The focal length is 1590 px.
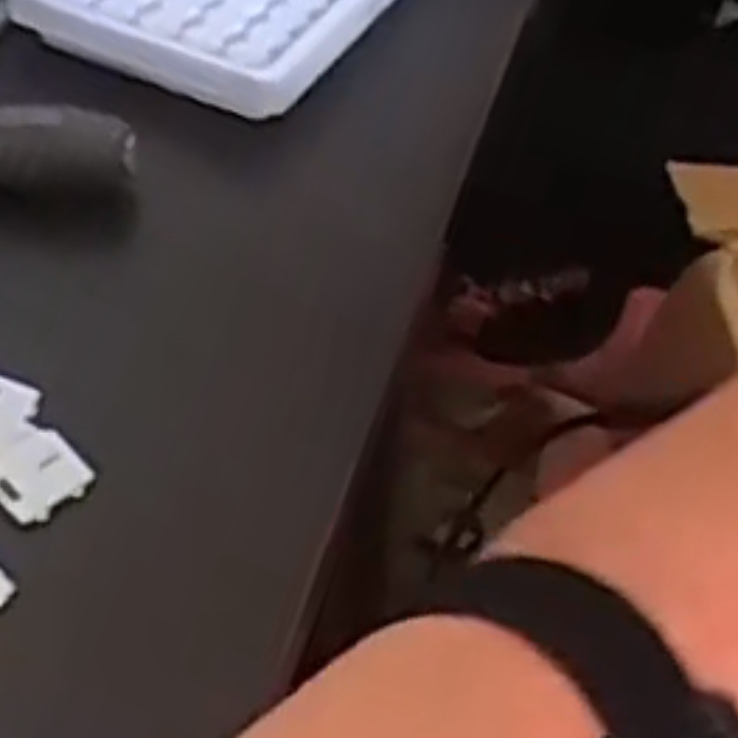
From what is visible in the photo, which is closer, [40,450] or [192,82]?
[40,450]

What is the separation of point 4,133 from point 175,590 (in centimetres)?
15.2

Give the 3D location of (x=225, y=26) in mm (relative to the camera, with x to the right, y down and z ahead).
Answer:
(-42, -101, 462)

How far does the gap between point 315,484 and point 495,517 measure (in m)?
0.28

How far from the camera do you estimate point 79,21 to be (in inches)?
18.10

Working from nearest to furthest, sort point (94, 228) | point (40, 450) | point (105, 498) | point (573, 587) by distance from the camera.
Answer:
point (573, 587)
point (40, 450)
point (94, 228)
point (105, 498)

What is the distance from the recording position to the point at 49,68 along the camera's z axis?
480mm

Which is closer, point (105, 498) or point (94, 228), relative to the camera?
point (94, 228)

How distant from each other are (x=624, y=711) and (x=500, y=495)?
18.70 inches

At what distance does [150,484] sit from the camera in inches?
18.71

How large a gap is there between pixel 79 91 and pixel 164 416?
0.342ft

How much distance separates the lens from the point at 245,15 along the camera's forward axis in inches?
18.37

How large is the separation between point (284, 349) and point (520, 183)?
19.28 inches

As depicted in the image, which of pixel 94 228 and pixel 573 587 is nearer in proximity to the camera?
pixel 573 587

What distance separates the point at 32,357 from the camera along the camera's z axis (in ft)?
1.52

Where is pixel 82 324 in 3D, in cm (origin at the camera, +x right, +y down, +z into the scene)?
(-8.2, -1.3, 45.4)

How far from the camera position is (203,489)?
0.47m

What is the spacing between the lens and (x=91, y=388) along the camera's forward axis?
18.31 inches

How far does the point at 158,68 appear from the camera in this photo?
0.46m

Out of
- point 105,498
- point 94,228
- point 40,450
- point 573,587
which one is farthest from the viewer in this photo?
point 105,498

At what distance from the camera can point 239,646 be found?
0.49m

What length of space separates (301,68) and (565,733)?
256 millimetres

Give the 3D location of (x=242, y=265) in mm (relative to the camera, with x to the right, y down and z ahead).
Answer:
(-35, -29, 443)
